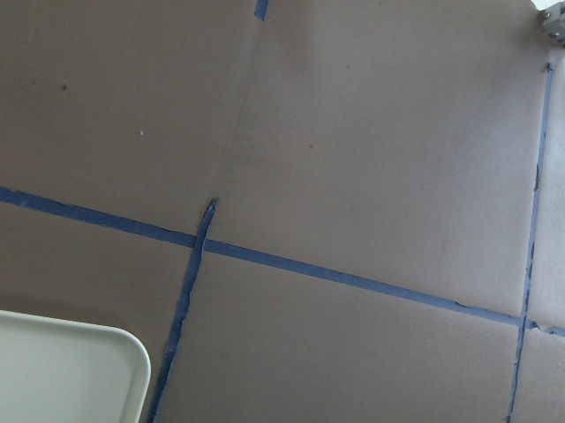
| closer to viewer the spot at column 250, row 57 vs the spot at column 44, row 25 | spot at column 44, row 25 |
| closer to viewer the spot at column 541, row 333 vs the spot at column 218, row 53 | spot at column 218, row 53 |
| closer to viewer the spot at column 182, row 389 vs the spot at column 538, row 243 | spot at column 182, row 389 |
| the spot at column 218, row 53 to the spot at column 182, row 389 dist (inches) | 10.8 |
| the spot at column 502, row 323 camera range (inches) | 18.6 |
